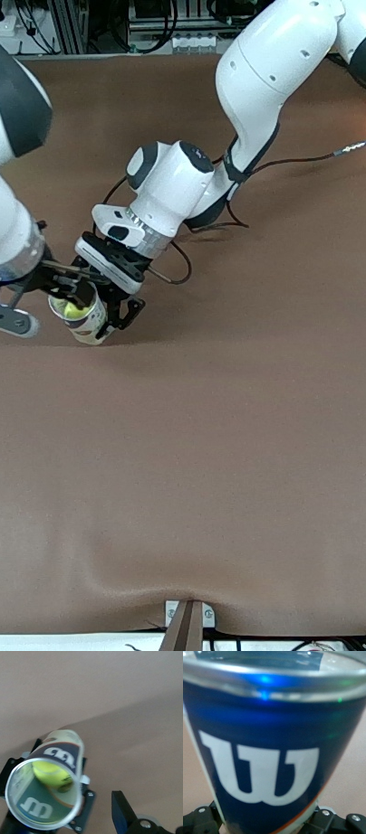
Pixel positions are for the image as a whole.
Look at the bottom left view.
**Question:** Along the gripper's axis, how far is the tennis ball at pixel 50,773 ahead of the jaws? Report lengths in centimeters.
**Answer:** To be level with the tennis ball at pixel 50,773, the gripper must still advance 9.1cm.

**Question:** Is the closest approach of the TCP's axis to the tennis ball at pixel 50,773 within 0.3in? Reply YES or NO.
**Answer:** NO.

